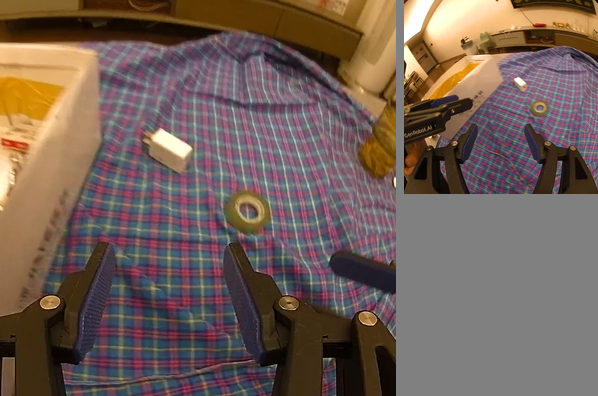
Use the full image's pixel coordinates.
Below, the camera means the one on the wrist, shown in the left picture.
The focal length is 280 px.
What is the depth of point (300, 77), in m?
0.472
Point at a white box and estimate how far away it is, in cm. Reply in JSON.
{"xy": [62, 166], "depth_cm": 20.2}
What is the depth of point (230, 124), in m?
0.376
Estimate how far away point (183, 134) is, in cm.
34.7
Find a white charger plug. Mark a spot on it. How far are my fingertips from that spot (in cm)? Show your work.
Where the fingertips would meet: at (165, 249), depth ~ 13.1 cm
White charger plug: at (168, 147), depth ~ 29.5 cm
Ahead = object depth - fingertip depth = 29.5 - 13.1 = 16.4 cm
Right of the fingertips ~ 0.2 cm
Down from the fingertips ~ -6.5 cm
Distance = sqrt(ahead**2 + right**2 + down**2) = sqrt(16.4**2 + 0.2**2 + (-6.5)**2) = 17.6 cm
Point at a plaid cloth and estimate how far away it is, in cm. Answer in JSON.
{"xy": [260, 130], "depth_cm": 37.7}
